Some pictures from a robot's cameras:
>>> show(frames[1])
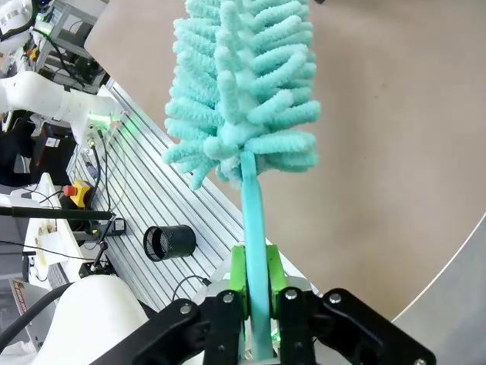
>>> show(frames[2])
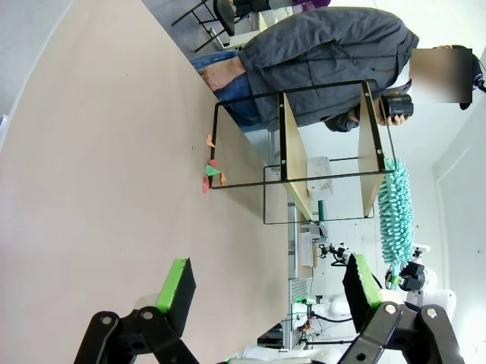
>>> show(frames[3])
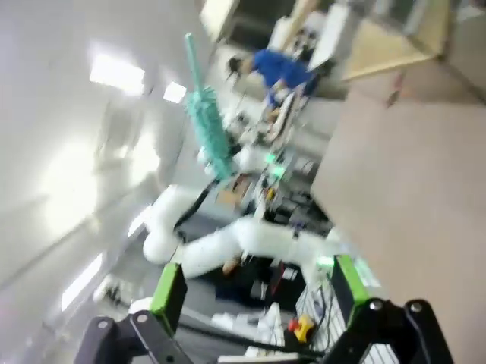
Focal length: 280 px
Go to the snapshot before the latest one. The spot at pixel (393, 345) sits 85 millimetres from the camera.
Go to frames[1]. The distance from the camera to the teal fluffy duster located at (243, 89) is 136 millimetres.
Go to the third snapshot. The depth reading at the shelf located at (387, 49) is 404 millimetres.
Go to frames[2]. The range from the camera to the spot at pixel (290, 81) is 735 millimetres.
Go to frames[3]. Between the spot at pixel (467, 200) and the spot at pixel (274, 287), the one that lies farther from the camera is the spot at pixel (274, 287).
